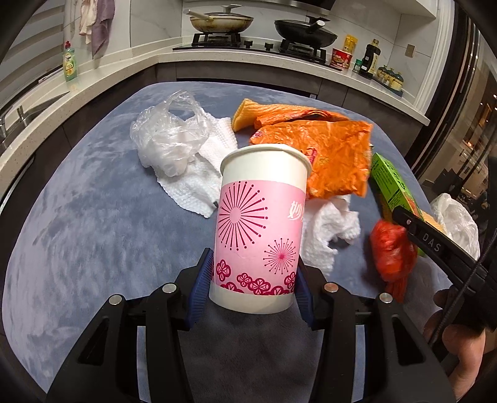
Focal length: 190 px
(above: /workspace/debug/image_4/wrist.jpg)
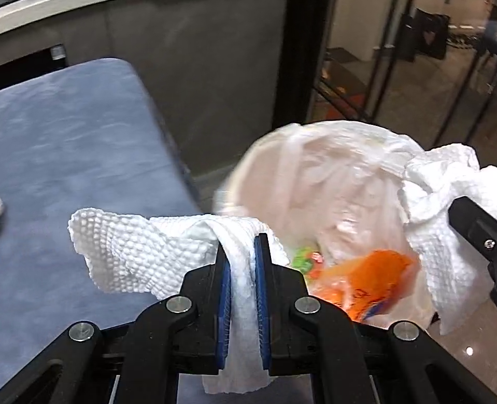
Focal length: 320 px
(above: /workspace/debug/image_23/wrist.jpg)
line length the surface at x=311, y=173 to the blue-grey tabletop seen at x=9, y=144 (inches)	15.6
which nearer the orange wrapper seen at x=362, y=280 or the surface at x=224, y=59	orange wrapper seen at x=362, y=280
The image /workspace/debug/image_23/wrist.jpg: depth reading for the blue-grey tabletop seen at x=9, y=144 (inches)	12.3
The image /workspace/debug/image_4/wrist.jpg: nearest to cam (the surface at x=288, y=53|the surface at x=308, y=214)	surface at x=308, y=214
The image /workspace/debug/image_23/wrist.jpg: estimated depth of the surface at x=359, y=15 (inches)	26.1
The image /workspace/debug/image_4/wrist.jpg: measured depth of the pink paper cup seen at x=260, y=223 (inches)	3.6
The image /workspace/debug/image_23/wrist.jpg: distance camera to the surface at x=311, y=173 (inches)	16.3
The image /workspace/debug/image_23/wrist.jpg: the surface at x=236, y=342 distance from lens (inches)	4.5
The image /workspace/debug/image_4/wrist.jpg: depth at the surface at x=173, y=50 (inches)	23.8
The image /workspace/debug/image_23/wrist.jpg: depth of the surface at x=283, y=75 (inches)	39.3
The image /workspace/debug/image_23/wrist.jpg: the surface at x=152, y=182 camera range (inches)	11.9
